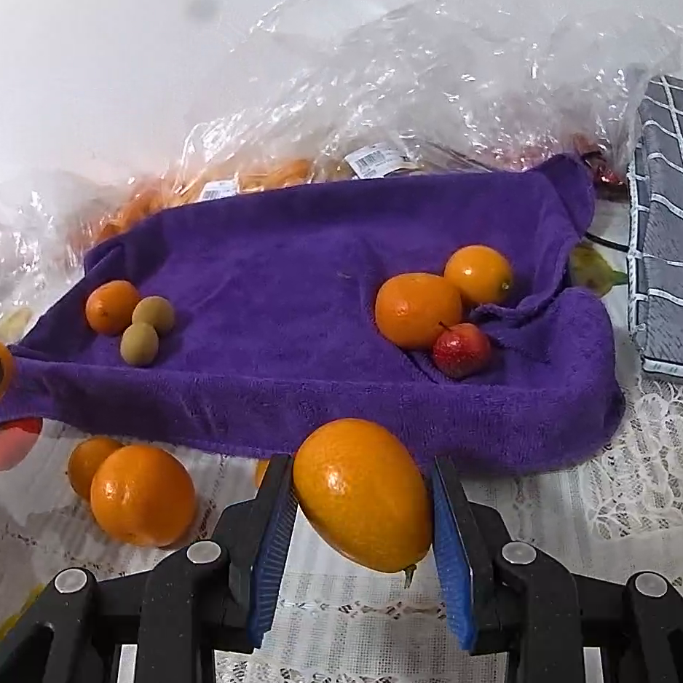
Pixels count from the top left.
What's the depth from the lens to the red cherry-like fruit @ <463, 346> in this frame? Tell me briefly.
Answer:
It's about 18.0 cm away.
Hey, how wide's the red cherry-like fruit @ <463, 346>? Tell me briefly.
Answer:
Something like 2.4 cm.
